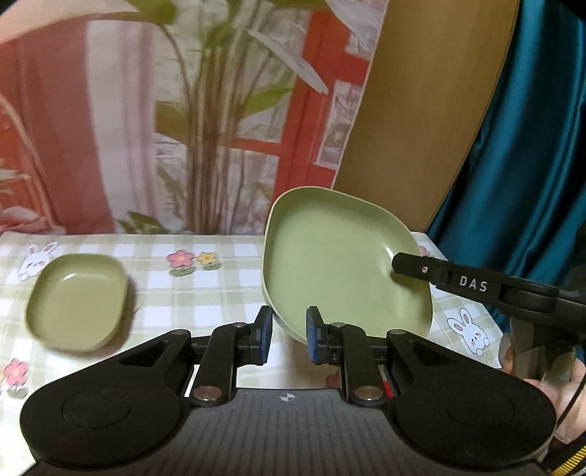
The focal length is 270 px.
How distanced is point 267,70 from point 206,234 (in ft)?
1.014

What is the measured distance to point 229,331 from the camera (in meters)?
0.097

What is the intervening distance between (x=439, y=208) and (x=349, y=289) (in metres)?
0.529

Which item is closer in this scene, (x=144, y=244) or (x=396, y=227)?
(x=396, y=227)

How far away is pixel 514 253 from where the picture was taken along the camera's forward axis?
0.456m

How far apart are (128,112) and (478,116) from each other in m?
0.638

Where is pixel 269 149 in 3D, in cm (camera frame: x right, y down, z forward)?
(-2.8, -14.6, 40.0)

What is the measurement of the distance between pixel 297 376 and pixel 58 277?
351 mm

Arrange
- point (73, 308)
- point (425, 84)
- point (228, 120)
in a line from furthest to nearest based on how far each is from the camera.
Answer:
point (425, 84)
point (228, 120)
point (73, 308)

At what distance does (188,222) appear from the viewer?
469mm

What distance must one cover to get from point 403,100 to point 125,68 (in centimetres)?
44.5

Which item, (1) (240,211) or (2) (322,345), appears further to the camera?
(1) (240,211)

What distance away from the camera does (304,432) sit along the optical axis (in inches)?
1.84

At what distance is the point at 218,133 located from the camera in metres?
0.360

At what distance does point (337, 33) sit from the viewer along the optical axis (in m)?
0.287

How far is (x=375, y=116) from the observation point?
429mm

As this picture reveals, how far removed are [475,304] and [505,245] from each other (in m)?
0.166

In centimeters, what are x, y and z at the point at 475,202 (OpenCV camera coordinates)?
(42.1, -9.7, 49.9)

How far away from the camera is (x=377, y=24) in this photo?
0.281 metres

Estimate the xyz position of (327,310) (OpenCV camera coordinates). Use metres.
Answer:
(0.028, 0.045, 0.185)

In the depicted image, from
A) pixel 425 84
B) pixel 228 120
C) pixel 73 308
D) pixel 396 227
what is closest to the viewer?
pixel 396 227

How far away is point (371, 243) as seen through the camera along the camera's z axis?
0.791 ft

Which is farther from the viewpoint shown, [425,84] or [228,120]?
[425,84]
